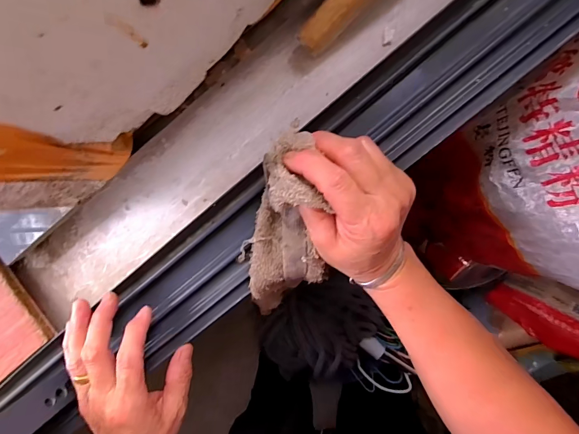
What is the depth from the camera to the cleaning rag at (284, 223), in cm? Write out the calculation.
Edges: (291, 128), (269, 313)
True size across the view ≈ 14.4 cm
Apparent size = √((291 − 269)² + (313 − 128)²) = 186 px
Focal length ≈ 360 px
Distance from the camera = focal length × true size ÷ apparent size = 360 × 14.4 ÷ 186 = 27.9 cm
